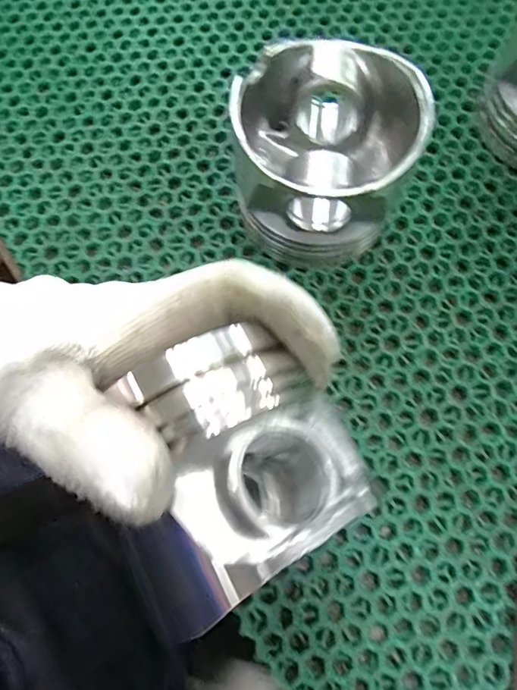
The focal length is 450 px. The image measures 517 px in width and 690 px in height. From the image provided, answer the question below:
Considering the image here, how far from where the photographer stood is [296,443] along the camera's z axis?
14.0 centimetres

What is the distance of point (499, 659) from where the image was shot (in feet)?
0.655

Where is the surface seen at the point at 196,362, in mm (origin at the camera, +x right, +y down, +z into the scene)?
(-19, 5, 138)

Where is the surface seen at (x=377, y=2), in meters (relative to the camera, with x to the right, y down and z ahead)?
(0.085, -0.245, 0.323)

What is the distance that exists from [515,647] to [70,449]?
0.701ft

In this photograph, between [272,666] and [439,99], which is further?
[439,99]

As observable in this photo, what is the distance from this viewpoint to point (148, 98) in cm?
29.4

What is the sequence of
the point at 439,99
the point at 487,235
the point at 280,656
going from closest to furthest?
1. the point at 280,656
2. the point at 487,235
3. the point at 439,99

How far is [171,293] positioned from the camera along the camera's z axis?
0.152m

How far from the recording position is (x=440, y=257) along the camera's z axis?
0.260 m

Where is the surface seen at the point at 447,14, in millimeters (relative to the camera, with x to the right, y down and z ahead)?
(134, -233, 319)

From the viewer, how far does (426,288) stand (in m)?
0.254

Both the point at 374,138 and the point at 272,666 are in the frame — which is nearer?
the point at 272,666

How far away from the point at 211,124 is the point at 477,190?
170mm

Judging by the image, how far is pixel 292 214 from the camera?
0.696 feet

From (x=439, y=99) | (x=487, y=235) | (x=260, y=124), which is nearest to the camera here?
(x=260, y=124)

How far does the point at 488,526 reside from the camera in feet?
0.713

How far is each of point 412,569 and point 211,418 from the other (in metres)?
0.143

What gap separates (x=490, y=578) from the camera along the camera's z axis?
0.211 m

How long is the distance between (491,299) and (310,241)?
11.0cm

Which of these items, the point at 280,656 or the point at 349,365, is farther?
the point at 349,365

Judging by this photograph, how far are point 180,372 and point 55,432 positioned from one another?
0.038 m

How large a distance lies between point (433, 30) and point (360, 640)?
1.236ft
